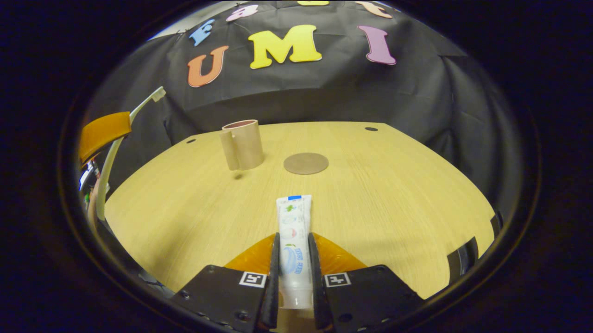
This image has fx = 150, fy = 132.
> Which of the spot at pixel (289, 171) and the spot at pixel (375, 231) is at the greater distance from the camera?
I think the spot at pixel (289, 171).
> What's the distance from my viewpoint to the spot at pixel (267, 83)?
The depth is 59.1 centimeters.
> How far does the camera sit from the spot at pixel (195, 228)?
Somewhere near 16.8 centimeters.
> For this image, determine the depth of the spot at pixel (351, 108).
61.4 centimeters.
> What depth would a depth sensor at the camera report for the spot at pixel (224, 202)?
Around 22.1 centimeters.
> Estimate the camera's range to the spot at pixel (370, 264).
11.3 centimeters.
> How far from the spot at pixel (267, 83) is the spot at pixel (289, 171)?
Approximately 58.2 centimeters.
